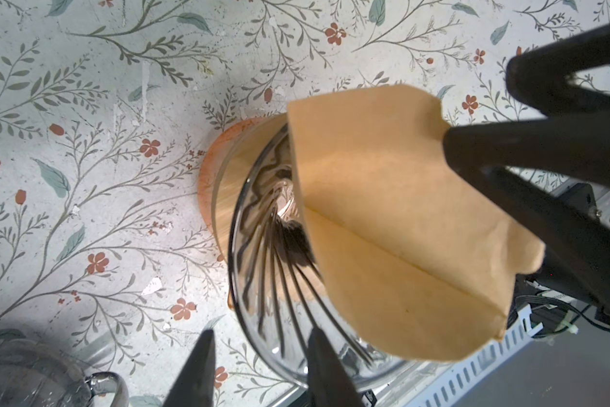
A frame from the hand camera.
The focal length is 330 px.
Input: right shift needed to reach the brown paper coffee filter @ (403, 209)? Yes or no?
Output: Yes.
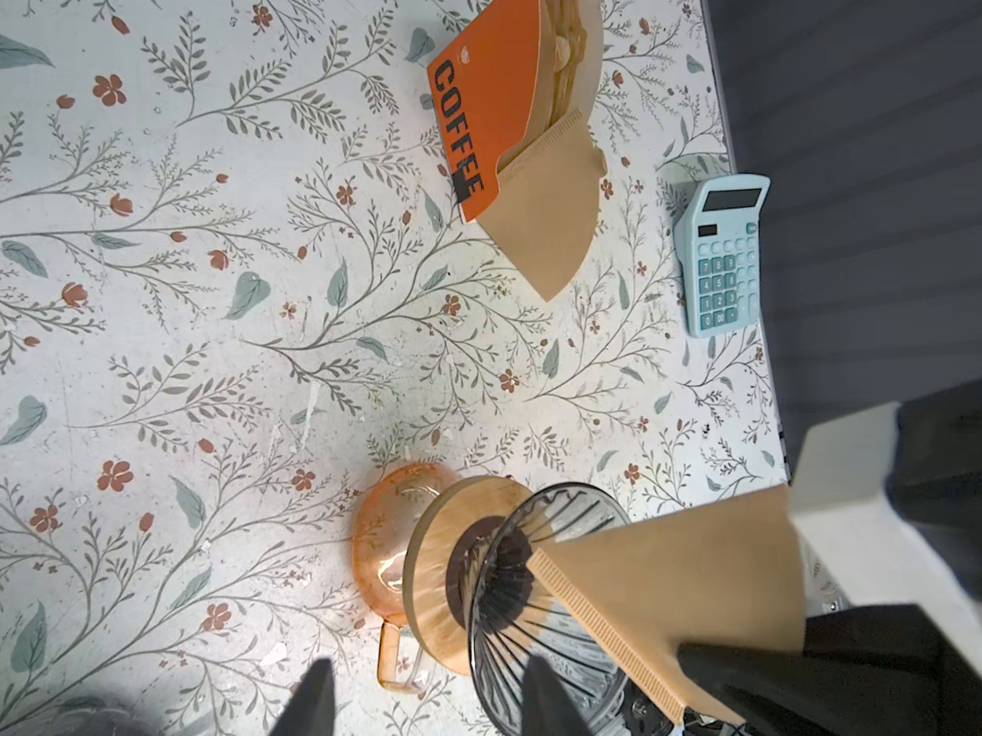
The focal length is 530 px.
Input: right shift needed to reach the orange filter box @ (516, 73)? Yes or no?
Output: Yes.
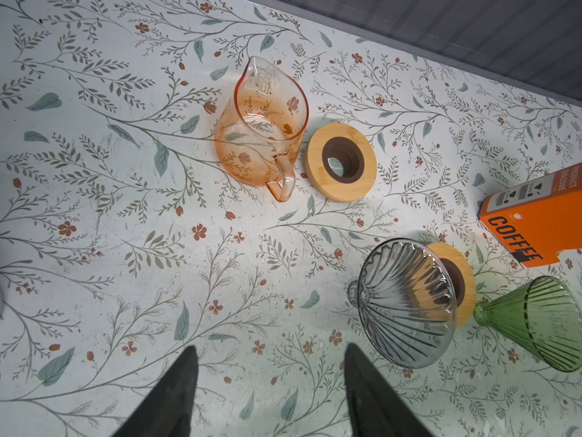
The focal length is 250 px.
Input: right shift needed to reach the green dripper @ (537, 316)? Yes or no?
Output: Yes.
